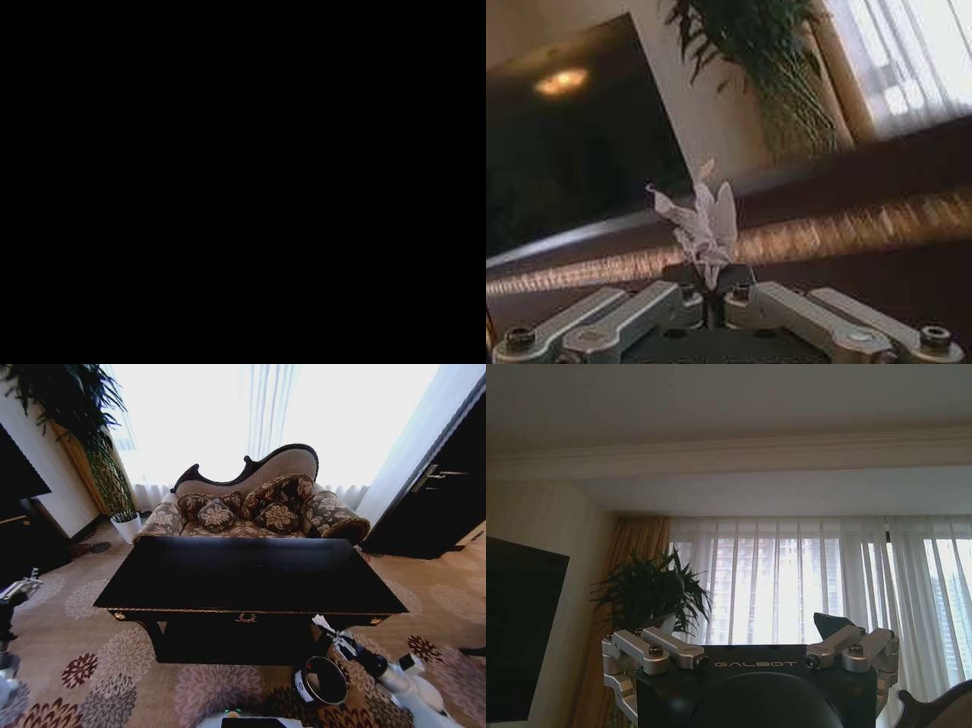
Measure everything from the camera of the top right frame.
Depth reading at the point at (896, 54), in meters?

The point at (896, 54) sits about 2.83m away.

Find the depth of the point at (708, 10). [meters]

The camera is 2.39m from the point at (708, 10).

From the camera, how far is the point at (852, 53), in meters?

2.98m or so.

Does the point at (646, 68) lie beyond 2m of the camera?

Yes

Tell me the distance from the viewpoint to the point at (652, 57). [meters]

Estimated at 3.04m.

